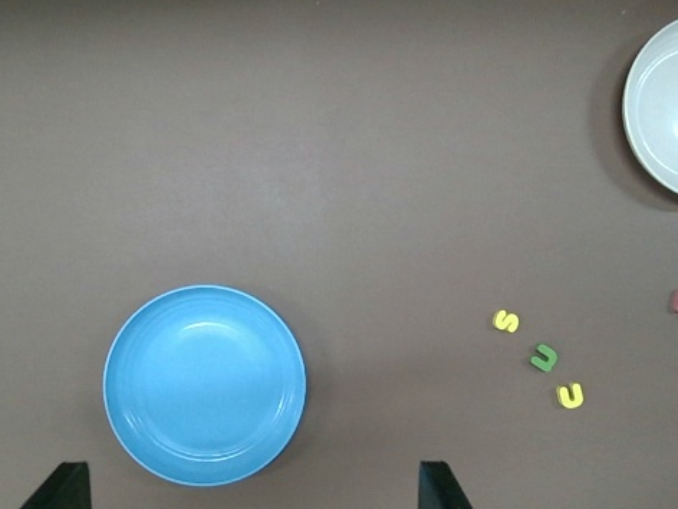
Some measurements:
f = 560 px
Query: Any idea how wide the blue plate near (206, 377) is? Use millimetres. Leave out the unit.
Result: 198
